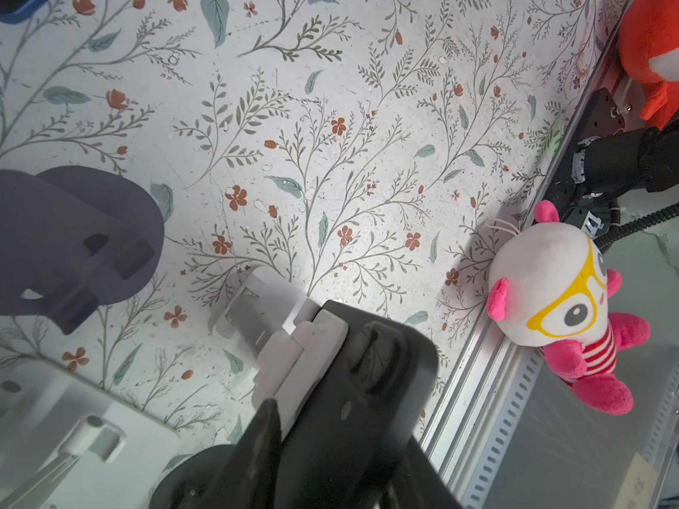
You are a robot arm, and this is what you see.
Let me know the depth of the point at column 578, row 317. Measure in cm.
Measured from the camera, the point at column 578, row 317 is 26.7 centimeters away.
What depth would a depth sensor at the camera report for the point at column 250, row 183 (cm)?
Along the camera's viewing axis, the point at column 250, row 183 is 22.1 centimeters out.
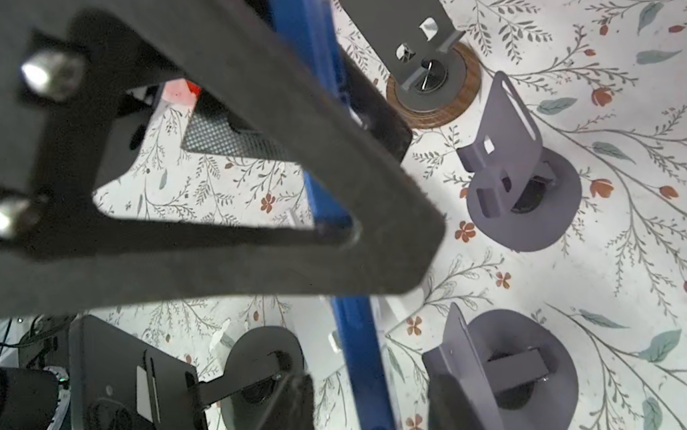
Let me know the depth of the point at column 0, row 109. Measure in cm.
Measured from the camera, the point at column 0, row 109 is 5.6 centimeters away.
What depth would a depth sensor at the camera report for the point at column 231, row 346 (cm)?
Along the camera's viewing axis, the point at column 231, row 346 is 43.3 centimeters out.
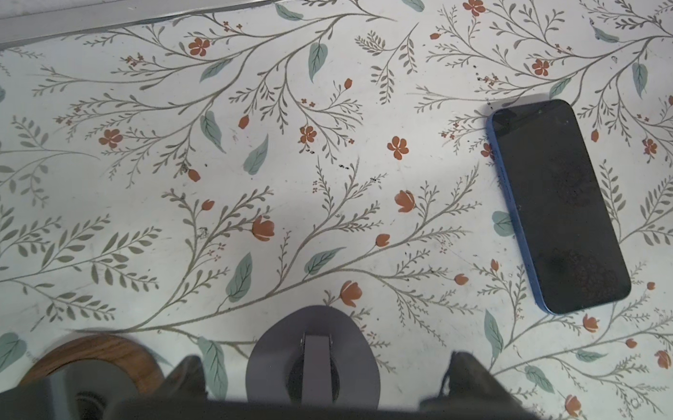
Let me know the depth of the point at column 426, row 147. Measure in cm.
Measured from the camera, the point at column 426, row 147 is 25.1 centimeters away.
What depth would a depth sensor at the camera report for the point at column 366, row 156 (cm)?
Along the camera's viewing axis, the point at column 366, row 156 is 24.5 centimeters out.
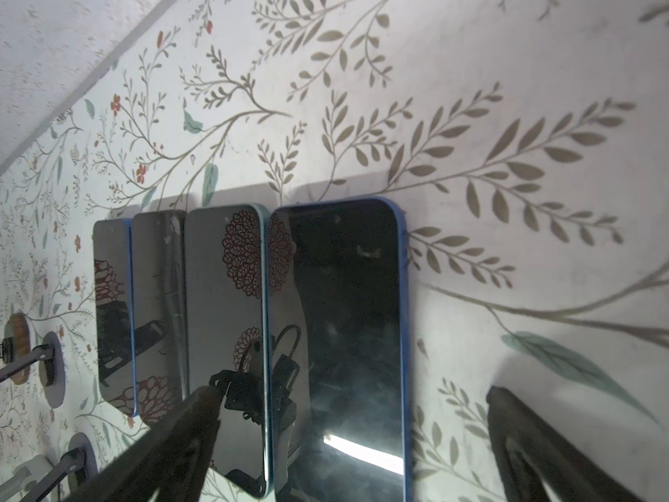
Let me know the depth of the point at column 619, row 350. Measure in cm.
Measured from the camera, the point at column 619, row 350 is 7.6 centimeters away.
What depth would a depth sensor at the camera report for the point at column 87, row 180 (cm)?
Along the camera's viewing axis, the point at column 87, row 180 is 29.5 centimeters out.
